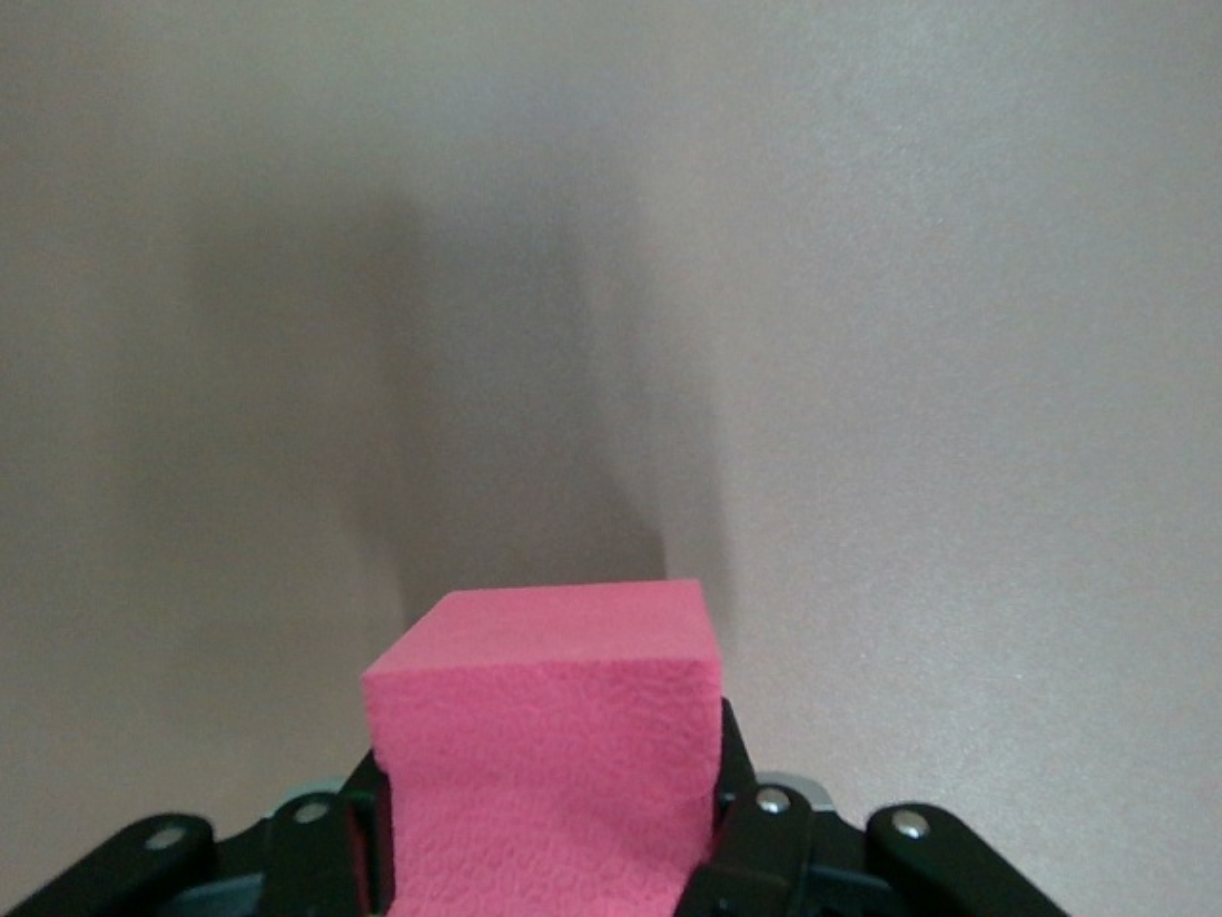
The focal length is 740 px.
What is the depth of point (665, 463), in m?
0.208
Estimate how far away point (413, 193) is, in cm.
22.0
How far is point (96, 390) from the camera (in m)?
0.230
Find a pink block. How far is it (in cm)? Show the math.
Position in the image: (545, 721)
Edges: (378, 761), (719, 746)
Size in the image = sqrt((719 - 378)**2 + (761 - 746)**2) = 341 px
Real size ~ 5.9 cm
Distance from the camera = focal length * real size / size in the image = 740 * 5.9 / 341 = 12.8 cm
